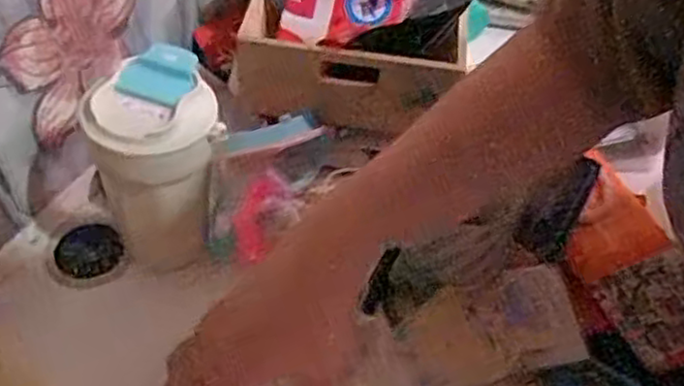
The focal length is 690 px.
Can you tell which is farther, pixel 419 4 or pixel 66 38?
pixel 419 4

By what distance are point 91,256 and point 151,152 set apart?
151 mm

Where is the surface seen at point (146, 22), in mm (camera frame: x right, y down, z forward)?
(-168, -146, 595)

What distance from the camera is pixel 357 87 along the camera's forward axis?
1.927ft

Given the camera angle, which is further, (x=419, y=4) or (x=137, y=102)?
(x=419, y=4)

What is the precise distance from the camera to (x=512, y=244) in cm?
53.1

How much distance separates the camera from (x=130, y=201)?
1.843ft

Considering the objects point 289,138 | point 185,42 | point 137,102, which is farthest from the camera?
point 185,42

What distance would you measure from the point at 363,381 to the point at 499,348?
0.103 metres

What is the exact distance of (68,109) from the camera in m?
0.543

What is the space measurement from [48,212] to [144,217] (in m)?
0.085

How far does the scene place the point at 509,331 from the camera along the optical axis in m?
0.514

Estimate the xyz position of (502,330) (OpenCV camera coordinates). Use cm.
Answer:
(11.9, 10.2, 51.5)

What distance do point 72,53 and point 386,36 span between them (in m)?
0.247

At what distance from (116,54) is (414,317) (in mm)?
322

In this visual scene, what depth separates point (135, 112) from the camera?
17.95 inches

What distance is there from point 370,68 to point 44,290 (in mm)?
310

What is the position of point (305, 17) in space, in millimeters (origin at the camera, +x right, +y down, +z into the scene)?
(-33, -158, 626)

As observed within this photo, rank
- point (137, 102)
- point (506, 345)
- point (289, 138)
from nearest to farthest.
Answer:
point (137, 102), point (506, 345), point (289, 138)

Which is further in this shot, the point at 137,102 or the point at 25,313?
the point at 25,313

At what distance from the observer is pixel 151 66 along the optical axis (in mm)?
473

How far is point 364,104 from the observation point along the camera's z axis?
0.597 metres

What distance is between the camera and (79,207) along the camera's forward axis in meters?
0.591
